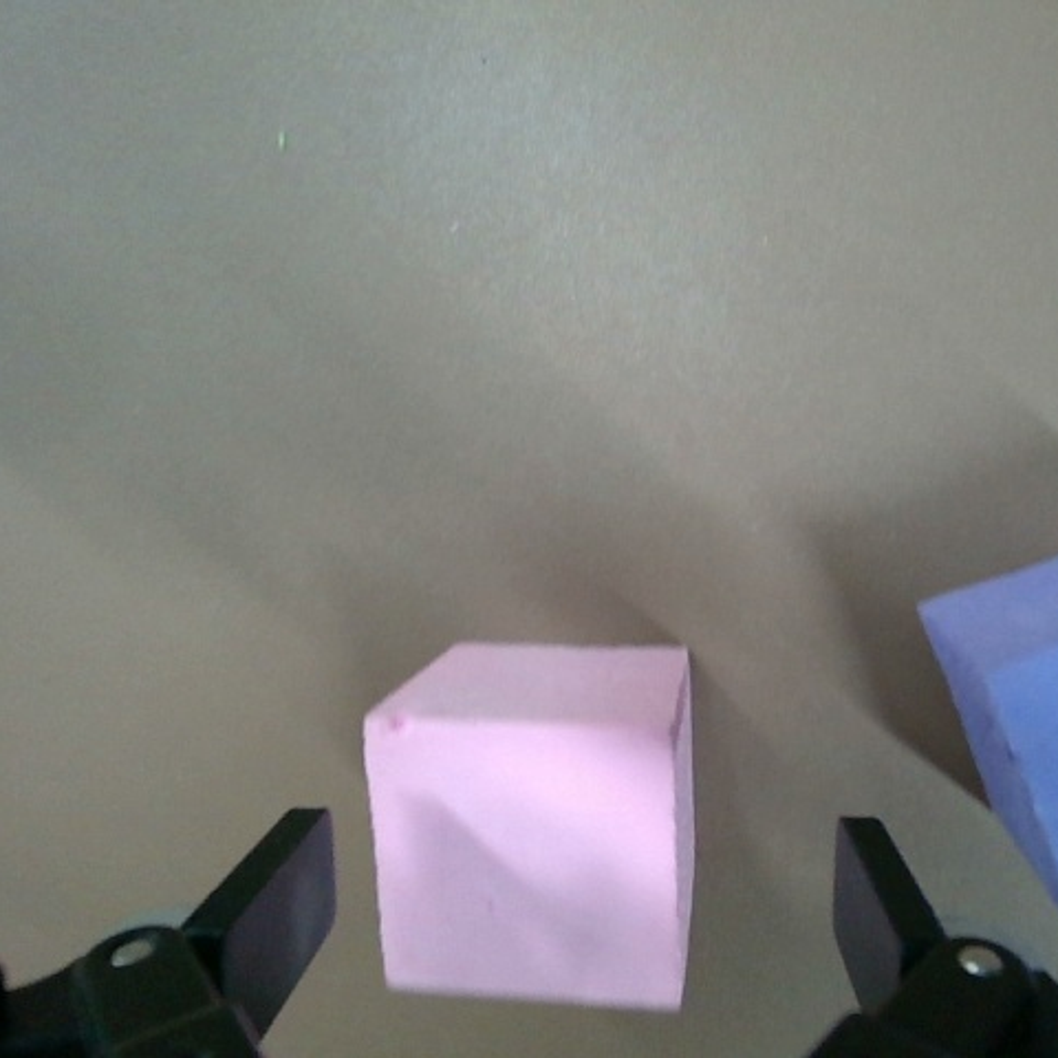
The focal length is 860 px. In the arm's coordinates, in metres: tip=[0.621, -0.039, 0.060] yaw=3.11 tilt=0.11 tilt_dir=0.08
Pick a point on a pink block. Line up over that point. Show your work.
Pink block: at (527, 765)
Spot straight below the gripper: (591, 847)
Offset right in the image ≈ -0.013 m
Offset up in the image ≈ 0.017 m
Image right, in the arm's axes = (cos(yaw), sin(yaw)) = (cos(3.11), sin(3.11)) = (-1.000, 0.032)
Image up, in the arm's axes = (-sin(yaw), cos(yaw)) = (-0.032, -1.000)
Move = offset right × image right + offset up × image up = -0.013 × (-1.000, 0.032) + 0.017 × (-0.032, -1.000) = (0.012, -0.017) m
Target = tip + move = (0.621, -0.039) + (0.012, -0.017) = (0.633, -0.056) m
Length of the move = √(0.012² + (-0.017)²) = 0.021 m
Already lined up (within 0.02 m)? 0.021 ≥ 0.02, so no
